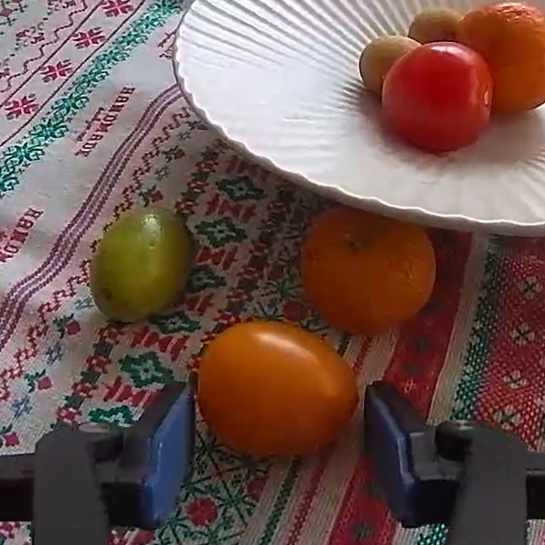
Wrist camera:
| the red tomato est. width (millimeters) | 36 |
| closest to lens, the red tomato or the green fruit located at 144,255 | green fruit |
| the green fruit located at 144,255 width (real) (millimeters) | 28 |
